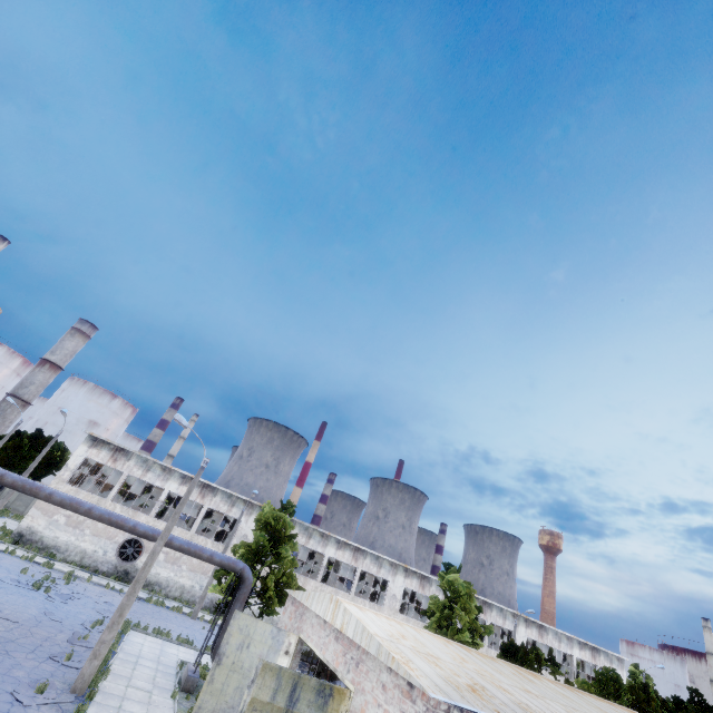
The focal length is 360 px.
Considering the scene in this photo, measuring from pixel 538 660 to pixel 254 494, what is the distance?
24901 millimetres

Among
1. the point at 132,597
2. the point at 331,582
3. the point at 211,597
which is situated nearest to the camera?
the point at 132,597

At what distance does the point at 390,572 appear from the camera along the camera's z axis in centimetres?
4066

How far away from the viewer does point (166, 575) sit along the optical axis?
32750mm

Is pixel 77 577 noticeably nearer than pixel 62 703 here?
No

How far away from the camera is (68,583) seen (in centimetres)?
2477

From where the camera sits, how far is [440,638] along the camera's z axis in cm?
1309

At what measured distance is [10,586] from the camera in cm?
2052

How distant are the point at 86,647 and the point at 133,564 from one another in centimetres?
1811

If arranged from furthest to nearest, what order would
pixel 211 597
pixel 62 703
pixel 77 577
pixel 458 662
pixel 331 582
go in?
pixel 331 582 > pixel 211 597 > pixel 77 577 > pixel 62 703 > pixel 458 662

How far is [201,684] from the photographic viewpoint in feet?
57.8

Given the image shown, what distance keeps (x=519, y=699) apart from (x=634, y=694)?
30084mm

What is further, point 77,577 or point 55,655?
point 77,577

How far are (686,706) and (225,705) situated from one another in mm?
41428

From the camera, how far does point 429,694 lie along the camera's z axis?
7.11m

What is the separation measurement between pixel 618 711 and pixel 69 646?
23383 millimetres

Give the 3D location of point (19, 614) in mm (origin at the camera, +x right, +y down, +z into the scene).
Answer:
(-16469, 12604, 17422)

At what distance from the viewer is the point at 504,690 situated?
385 inches

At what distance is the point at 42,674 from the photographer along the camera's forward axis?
1324 cm

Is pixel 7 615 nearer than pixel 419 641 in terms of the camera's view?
No

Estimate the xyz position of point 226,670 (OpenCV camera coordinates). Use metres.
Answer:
(-4.96, 11.98, 13.62)

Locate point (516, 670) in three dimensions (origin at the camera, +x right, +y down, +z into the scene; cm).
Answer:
(599, 1175, 1335)

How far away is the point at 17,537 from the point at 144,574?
25.5 metres
